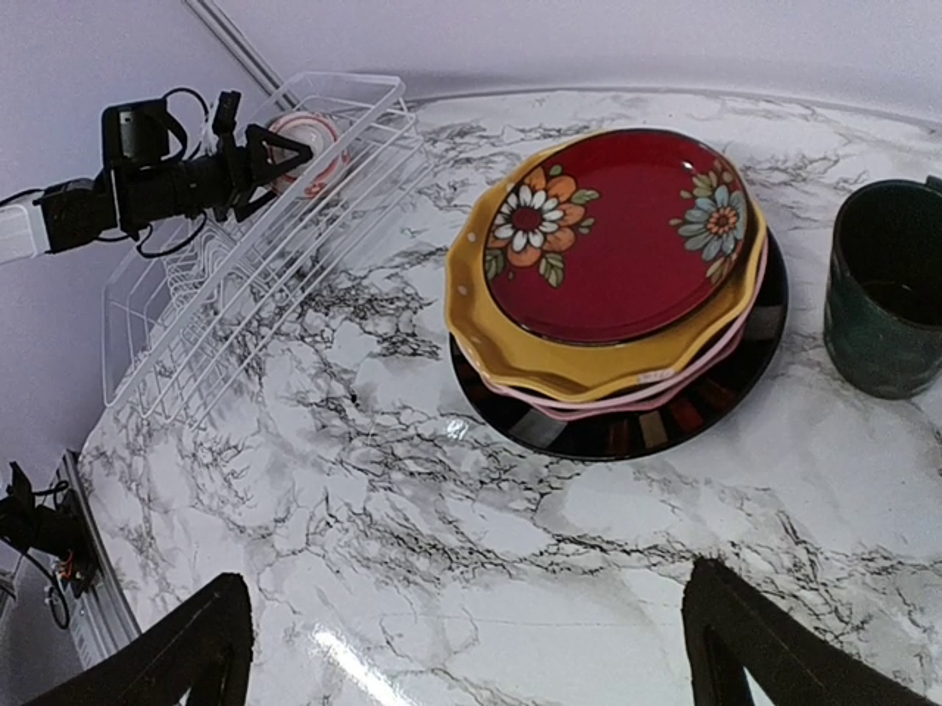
In its own frame, the gripper should go toward the dark teal mug near [885, 283] by 254 mm right and 21 mm up.
With respect to the fingers, the rack near [184, 312] is located on the left.
For the fingertips to be even with the rack near [184, 312], the arm must advance 322 mm.
Measured along the approach axis, the fingertips are short of the dark teal mug near [885, 283] by 160 mm.
